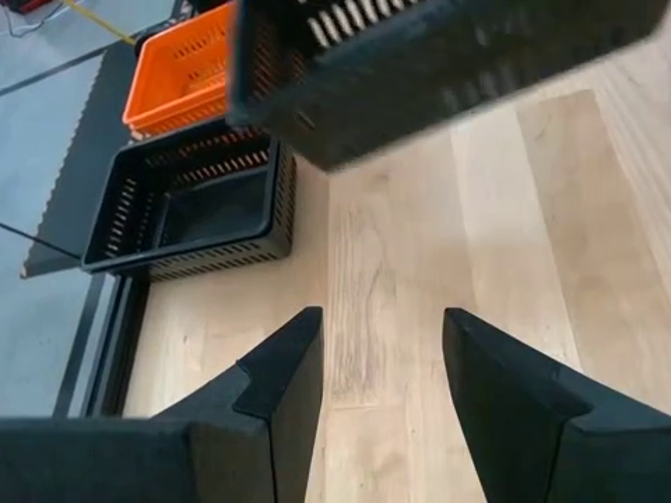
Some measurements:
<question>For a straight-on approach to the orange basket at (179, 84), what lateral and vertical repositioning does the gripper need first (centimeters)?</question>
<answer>left 17.7 cm, then up 6.3 cm</answer>
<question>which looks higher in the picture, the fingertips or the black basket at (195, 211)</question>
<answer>the black basket at (195, 211)</answer>
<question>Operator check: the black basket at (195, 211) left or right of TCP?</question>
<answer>left</answer>
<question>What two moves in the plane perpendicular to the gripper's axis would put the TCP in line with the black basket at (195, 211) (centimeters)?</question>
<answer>left 13.6 cm, then down 4.1 cm</answer>
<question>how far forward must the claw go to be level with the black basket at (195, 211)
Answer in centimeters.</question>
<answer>28.1 cm</answer>
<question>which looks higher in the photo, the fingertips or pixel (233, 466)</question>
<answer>the fingertips</answer>
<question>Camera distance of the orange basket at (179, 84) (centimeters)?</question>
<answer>46.4 cm</answer>
